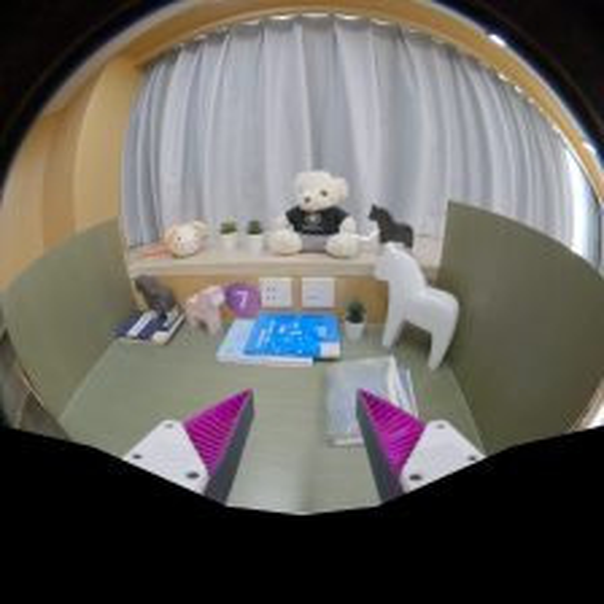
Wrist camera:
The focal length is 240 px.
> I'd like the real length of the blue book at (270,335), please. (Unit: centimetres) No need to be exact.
24 cm
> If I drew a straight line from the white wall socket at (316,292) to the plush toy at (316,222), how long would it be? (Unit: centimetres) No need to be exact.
20 cm
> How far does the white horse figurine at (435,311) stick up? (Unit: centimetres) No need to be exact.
25 cm
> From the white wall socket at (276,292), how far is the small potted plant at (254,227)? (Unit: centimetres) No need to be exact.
21 cm
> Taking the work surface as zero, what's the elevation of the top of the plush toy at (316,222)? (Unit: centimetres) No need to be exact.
42 cm
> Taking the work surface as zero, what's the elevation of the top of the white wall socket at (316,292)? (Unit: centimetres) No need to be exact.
14 cm
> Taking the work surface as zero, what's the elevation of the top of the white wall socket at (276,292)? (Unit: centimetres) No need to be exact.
14 cm
